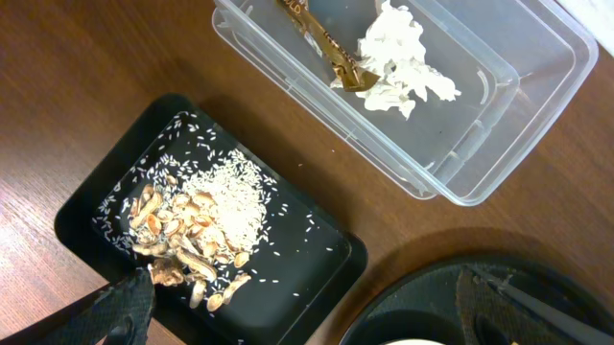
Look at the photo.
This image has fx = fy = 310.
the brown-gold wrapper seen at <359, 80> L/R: right
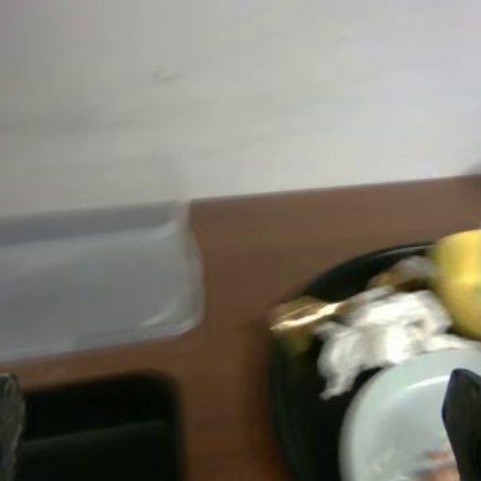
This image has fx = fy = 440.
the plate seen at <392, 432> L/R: right
